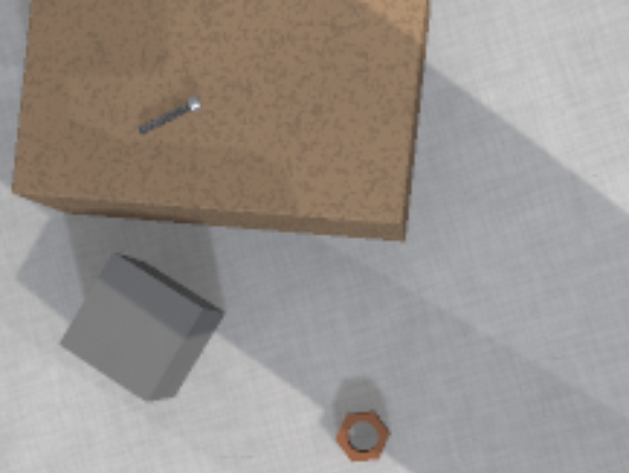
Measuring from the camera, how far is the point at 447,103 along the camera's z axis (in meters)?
0.343

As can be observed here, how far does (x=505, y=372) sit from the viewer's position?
330 mm

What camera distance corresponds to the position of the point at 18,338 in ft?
1.153

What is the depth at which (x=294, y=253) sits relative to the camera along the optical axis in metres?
0.343

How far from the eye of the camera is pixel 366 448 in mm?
332
